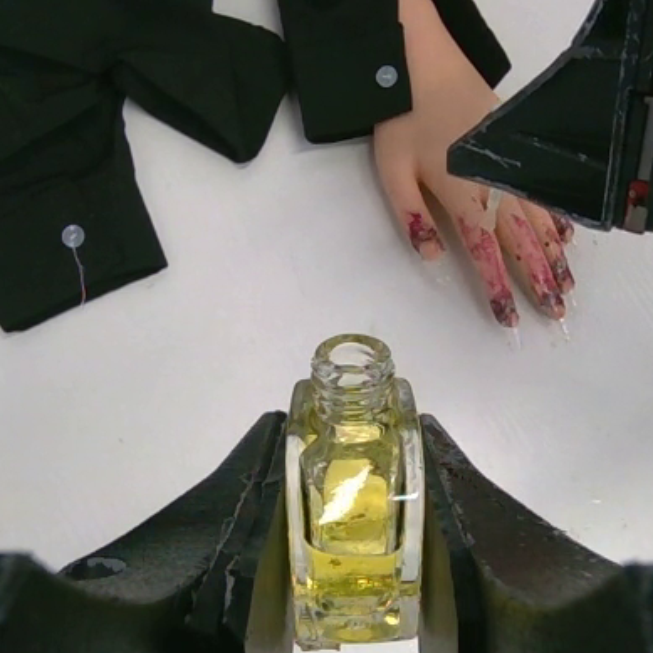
### If the true camera distance of the small yellowish polish bottle located at (x=353, y=425) were mistakenly recorded as the distance of the cuff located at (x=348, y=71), would the recorded value for the cuff be too low or too high?
Too low.

### Which of the small yellowish polish bottle located at (x=353, y=425) or the cuff would a wiper moving upward from the image's bottom border reach sooner?
The small yellowish polish bottle.

